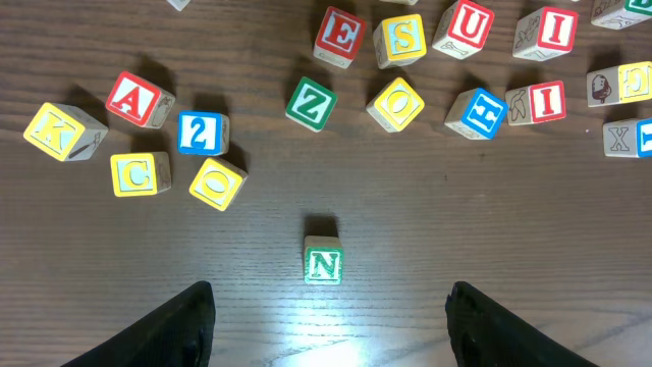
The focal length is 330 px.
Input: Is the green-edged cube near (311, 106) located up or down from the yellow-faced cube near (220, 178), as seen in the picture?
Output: up
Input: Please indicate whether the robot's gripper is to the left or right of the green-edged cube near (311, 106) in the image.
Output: right
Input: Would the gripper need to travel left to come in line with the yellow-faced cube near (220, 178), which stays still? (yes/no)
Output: Yes
